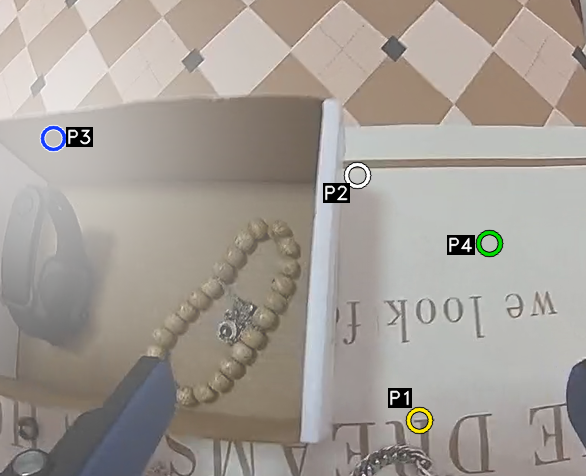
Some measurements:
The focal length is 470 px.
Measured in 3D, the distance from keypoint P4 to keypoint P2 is 0.07m.
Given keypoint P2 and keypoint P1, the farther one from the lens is keypoint P2.
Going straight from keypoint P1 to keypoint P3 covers 0.21m.
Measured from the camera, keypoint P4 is 0.21m away.
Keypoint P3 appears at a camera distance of 0.20m.
